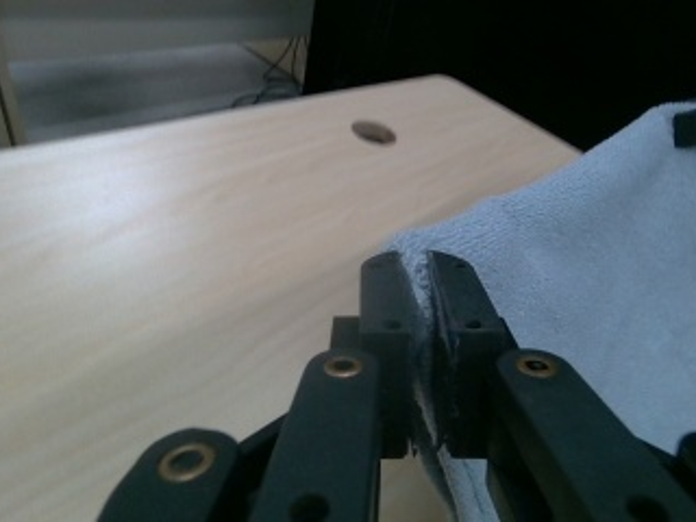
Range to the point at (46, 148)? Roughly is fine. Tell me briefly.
Looks like 354 millimeters.
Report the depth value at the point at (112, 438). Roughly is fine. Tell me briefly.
217 millimeters, roughly.
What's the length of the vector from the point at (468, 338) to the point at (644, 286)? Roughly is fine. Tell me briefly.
Just about 241 millimeters.
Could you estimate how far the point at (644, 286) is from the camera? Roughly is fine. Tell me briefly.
Maybe 264 millimeters.
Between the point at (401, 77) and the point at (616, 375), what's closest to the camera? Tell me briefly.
It looks like the point at (616, 375) is nearer.
